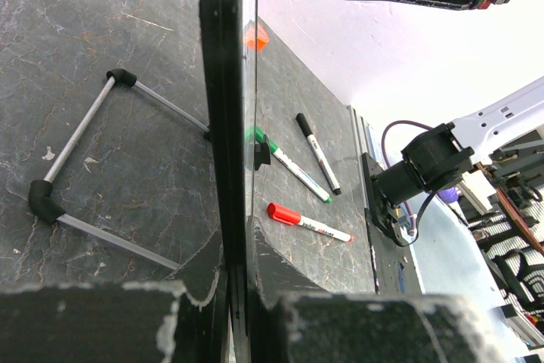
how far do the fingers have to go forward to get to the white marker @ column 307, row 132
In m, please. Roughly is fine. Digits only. 0.29
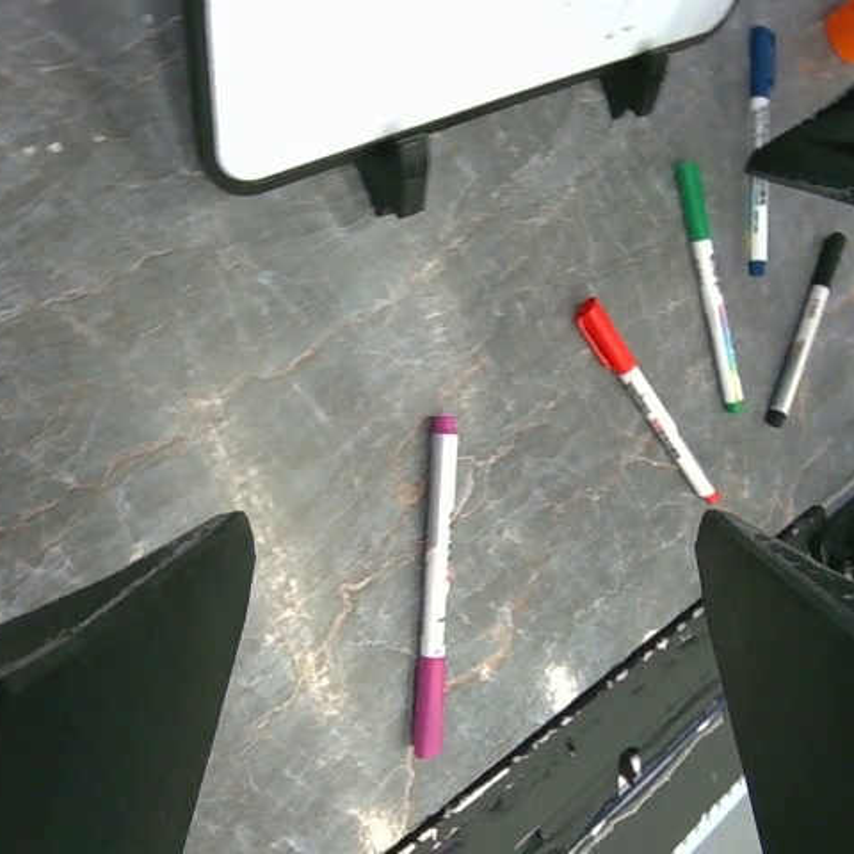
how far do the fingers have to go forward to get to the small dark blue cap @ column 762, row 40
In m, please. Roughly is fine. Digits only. 0.38
